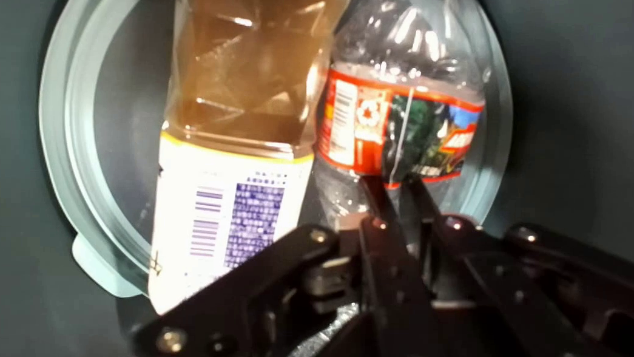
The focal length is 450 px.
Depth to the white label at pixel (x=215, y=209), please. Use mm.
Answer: It's 172 mm away.
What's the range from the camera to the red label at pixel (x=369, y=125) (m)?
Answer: Depth: 0.165 m.
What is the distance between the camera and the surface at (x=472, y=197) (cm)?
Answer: Roughly 22.2 cm from the viewpoint.
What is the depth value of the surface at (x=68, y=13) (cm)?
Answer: Around 18.8 cm.
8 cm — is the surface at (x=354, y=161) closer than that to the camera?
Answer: No
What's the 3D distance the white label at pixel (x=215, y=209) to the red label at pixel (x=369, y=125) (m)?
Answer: They're about 0.067 m apart.
